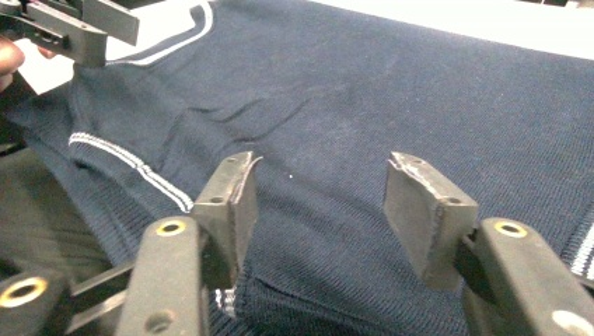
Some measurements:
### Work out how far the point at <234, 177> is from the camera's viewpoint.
The depth is 3.5 inches.

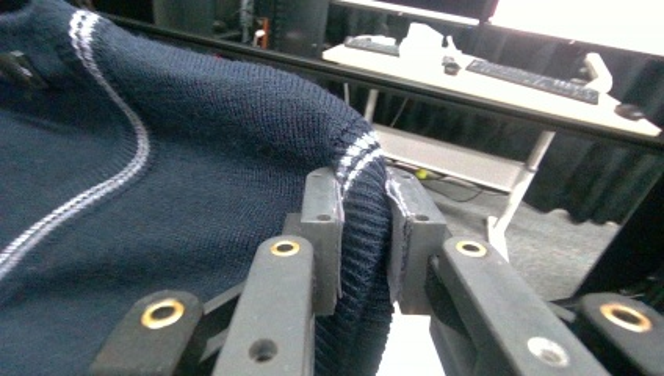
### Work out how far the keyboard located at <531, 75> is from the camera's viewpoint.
The depth is 47.8 inches.

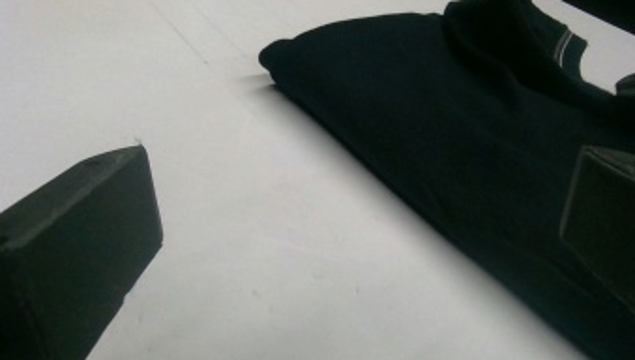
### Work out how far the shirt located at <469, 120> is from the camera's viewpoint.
The depth is 9.9 inches.

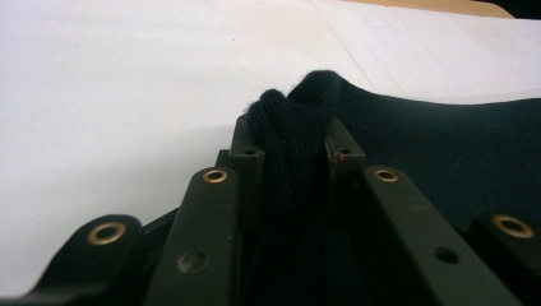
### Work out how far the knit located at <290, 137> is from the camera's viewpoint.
The depth is 3.7 inches.

